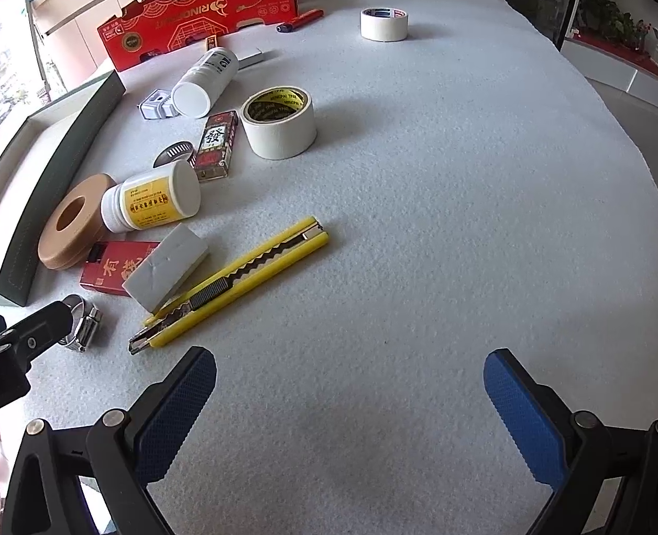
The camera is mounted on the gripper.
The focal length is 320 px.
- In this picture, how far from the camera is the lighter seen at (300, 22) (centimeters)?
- About 32.0 centimeters
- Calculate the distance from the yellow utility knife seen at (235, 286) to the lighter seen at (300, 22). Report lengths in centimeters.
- About 35.8 centimeters
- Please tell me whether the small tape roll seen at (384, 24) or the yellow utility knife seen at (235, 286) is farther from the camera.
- The small tape roll
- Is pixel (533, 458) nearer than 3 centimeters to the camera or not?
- No
